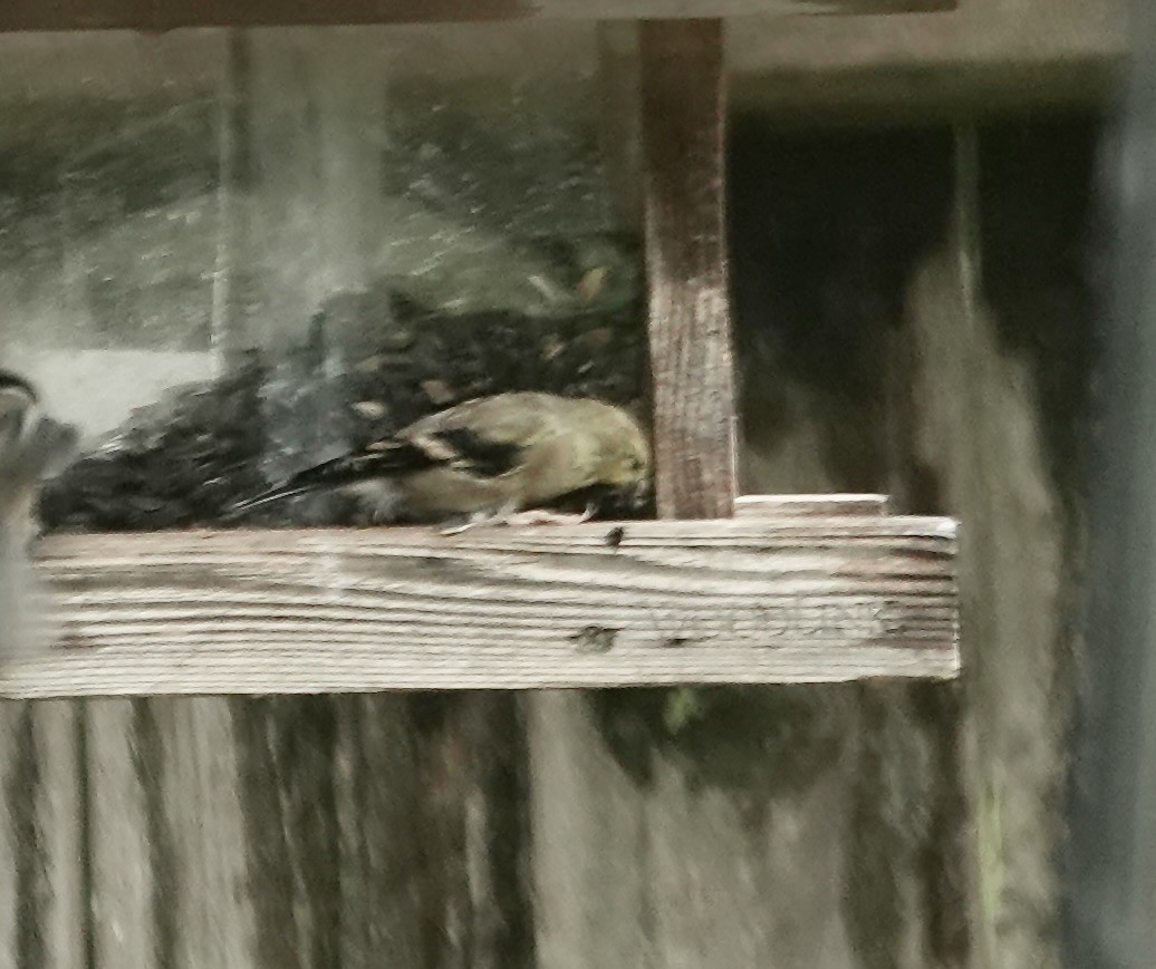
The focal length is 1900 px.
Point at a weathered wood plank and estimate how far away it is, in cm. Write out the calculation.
Location: (689, 270)
Edges: (675, 21), (696, 516)
Apparent span = √((696 − 675)² + (516 − 21)²) = 495 px
Actual span ≈ 13.5 cm
Depth = focal length × actual span ÷ apparent span = 1900 × 13.5 ÷ 495 = 51.8 cm
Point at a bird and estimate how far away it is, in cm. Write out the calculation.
Location: (488, 464)
Edges: (231, 510), (647, 447)
Apparent span = √((647 − 231)² + (510 − 447)²) = 421 px
Actual span ≈ 11.6 cm
Depth = focal length × actual span ÷ apparent span = 1900 × 11.6 ÷ 421 = 52.4 cm
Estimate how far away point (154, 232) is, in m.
0.564
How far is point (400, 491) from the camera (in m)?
0.523
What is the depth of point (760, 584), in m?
0.495
